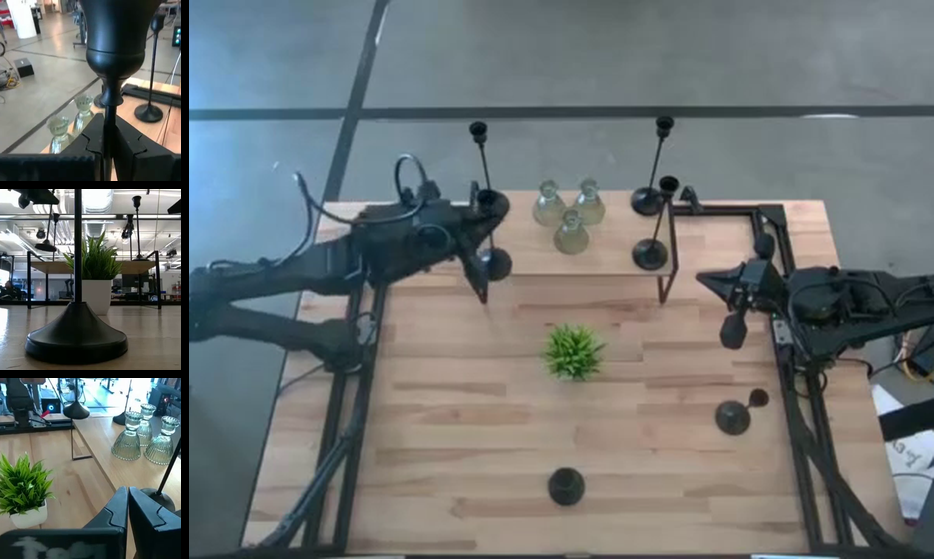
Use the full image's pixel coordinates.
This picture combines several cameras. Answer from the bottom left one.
checking depth order, pixel (119, 518) or the tall black holder at (161, 498) nearer the camera? That would be pixel (119, 518).
Which is farther away in this picture, pixel (113, 434) or pixel (169, 500)? pixel (113, 434)
Estimate the real-world distance between the tall black holder at (161, 498) and pixel (94, 472). Measure in mm. About 316 millimetres apart.
What's the distance from my viewpoint to pixel (78, 459)? Measure in mm. I'd estimate 587 millimetres.
does the camera sit more than 790 millimetres from pixel (94, 472)
Reply YES or NO. NO
Give me the direct distance from pixel (78, 459) to pixel (119, 518). Measure in mm. ~528 millimetres
